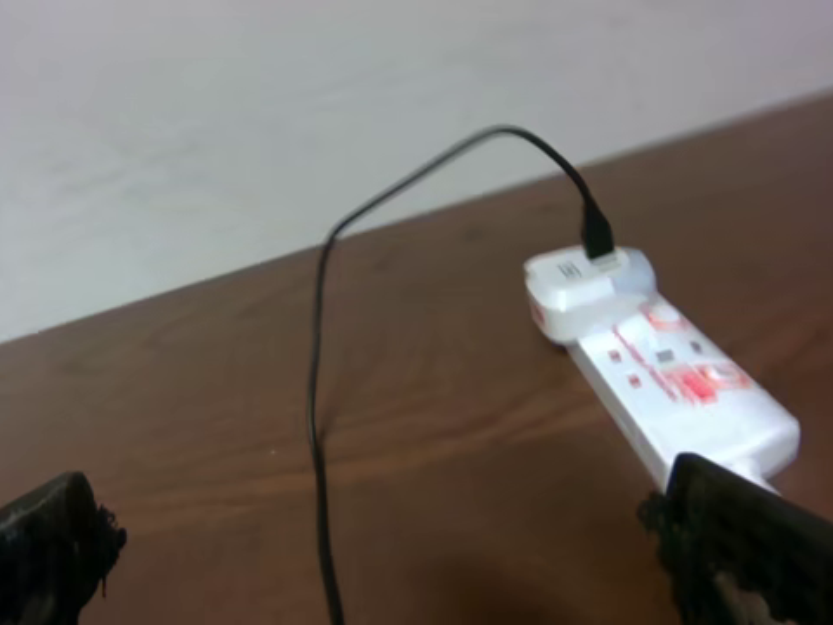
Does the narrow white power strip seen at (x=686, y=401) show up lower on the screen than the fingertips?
no
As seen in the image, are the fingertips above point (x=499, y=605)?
yes
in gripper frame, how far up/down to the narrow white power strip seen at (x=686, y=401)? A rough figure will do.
0.08 m down
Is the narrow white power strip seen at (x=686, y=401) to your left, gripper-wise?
no
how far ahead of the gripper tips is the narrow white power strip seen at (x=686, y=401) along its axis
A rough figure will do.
approx. 0.16 m
